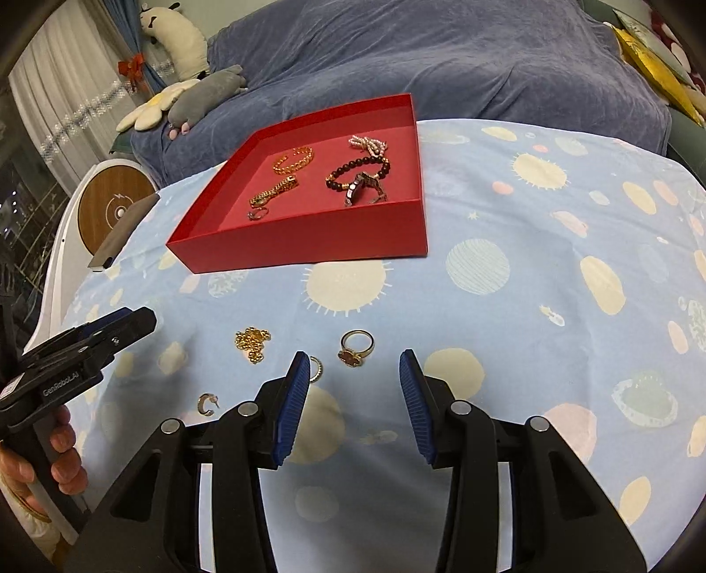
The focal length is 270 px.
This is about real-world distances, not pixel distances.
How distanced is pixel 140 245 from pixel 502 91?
36.13 inches

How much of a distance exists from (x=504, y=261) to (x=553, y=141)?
23.7 cm

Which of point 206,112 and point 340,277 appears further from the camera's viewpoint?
point 206,112

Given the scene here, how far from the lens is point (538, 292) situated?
0.148m

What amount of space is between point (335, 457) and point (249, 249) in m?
0.166

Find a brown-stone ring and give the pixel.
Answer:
[357,346]

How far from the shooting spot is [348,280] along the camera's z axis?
196 millimetres

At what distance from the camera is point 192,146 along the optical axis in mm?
862

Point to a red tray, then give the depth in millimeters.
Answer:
(309, 238), 189 millimeters

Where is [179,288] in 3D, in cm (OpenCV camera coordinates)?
(-18.7, 0.3, 25.1)

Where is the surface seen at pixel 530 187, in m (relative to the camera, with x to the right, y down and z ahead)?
(0.165, -0.092, 0.203)

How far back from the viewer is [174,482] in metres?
0.043

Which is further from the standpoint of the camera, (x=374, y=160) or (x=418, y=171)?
(x=374, y=160)

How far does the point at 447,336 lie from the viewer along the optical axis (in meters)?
0.152

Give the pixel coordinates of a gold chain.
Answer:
(252,341)

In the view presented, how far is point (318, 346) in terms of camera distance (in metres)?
0.171

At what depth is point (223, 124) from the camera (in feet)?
2.596

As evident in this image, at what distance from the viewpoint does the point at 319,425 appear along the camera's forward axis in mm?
139

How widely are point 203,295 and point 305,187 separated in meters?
0.160
